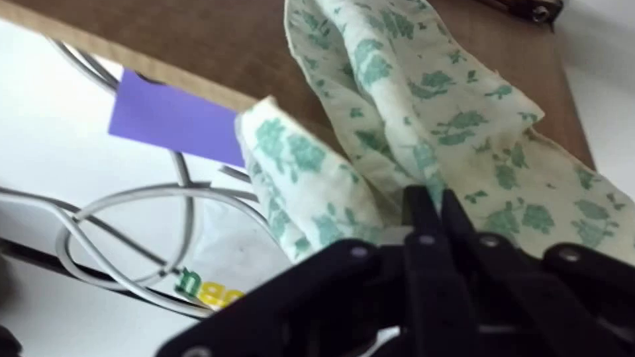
Input: So how far away from us is point (x=265, y=228) in this picture? Reply in plain English.
Output: The distance between the lens and point (x=265, y=228) is 47.2 centimeters.
Input: Verify: point (x=549, y=223) has smaller depth from the camera than point (x=411, y=271). Reply YES or NO.
Output: NO
Input: Please report the distance between the lens and point (x=155, y=221). Reply in plain English.
Output: Point (x=155, y=221) lies at roughly 51.0 centimeters from the camera.
Input: What is the depth value of point (x=138, y=264)? Reply in plain English.
Output: The distance between the camera and point (x=138, y=264) comes out to 53.1 centimeters.
Input: Camera-to-point (x=553, y=70) range? Reply in plain English.
Output: Looking through the camera, point (x=553, y=70) is about 29.5 centimeters away.
Input: What is the depth value of point (x=596, y=284)? Reply in plain English.
Output: From the lens, point (x=596, y=284) is about 10.8 centimeters away.
